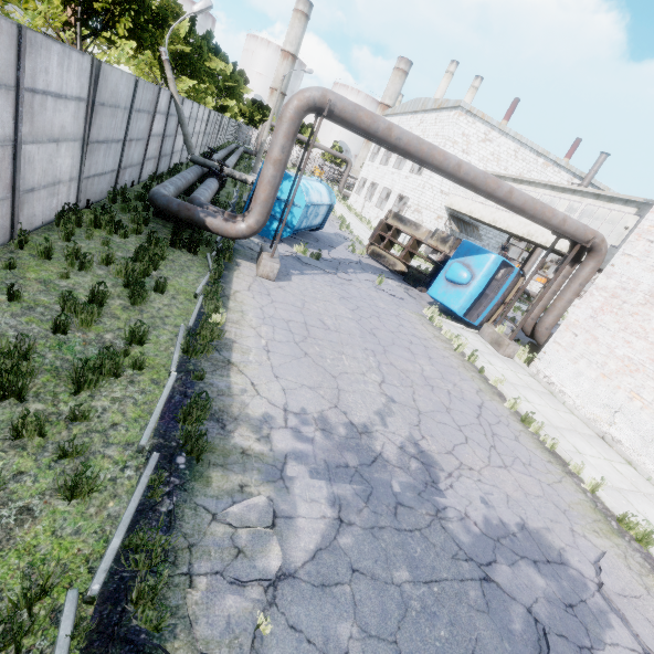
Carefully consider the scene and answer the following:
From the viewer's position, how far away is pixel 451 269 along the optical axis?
1489 cm

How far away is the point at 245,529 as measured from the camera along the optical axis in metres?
3.90

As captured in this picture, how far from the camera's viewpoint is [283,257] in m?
13.8

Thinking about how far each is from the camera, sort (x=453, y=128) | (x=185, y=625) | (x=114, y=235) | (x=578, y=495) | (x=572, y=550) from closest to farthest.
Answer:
(x=185, y=625), (x=572, y=550), (x=578, y=495), (x=114, y=235), (x=453, y=128)

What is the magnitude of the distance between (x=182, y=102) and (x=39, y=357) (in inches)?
719

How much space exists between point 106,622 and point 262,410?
3179 mm

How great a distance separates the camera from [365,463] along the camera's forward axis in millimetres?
5645

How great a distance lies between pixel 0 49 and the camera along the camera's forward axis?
5.33 m

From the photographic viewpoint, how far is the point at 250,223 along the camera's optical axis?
10.2 metres

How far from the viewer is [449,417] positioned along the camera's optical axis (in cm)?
809

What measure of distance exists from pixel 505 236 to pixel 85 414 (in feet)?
116

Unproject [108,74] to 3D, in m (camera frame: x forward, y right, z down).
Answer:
(8.77, -5.48, -6.34)

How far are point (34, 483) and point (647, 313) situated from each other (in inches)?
572

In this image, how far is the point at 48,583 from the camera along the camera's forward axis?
287cm

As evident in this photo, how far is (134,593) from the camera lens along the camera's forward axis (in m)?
2.86

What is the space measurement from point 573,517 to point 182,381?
24.5ft

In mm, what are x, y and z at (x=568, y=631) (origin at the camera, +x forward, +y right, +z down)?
(4516, 3040, 3838)

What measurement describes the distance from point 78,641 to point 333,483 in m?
3.09

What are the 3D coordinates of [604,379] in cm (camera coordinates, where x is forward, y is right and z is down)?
(1127, 872, 165)

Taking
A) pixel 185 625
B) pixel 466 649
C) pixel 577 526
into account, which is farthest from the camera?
pixel 577 526

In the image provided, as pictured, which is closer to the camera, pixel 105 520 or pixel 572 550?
pixel 105 520

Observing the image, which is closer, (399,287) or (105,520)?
(105,520)

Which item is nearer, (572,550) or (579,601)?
(579,601)
